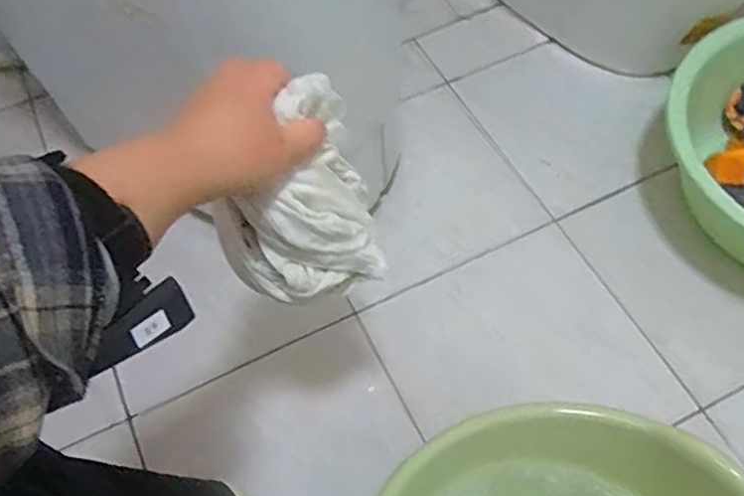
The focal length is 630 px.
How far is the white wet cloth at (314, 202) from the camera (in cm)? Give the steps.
Opposite edges: (290, 81), (348, 290)
Physical size ≈ 16.3 cm
Size in the image = √((348 - 290)² + (290 - 81)²) = 217 px
Depth = focal length × physical size / size in the image = 630 × 16.3 / 217 = 47.3 cm
